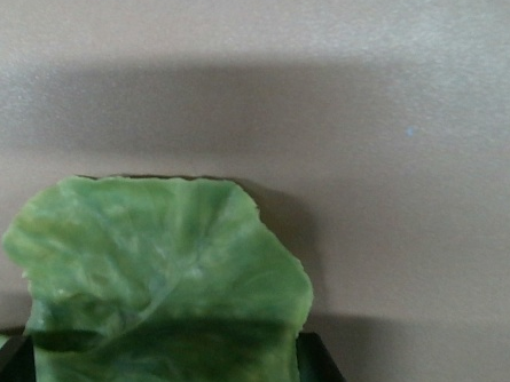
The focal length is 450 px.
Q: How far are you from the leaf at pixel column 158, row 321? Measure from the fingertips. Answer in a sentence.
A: The leaf at pixel column 158, row 321 is located 0.01 m from the end effector's fingertips.
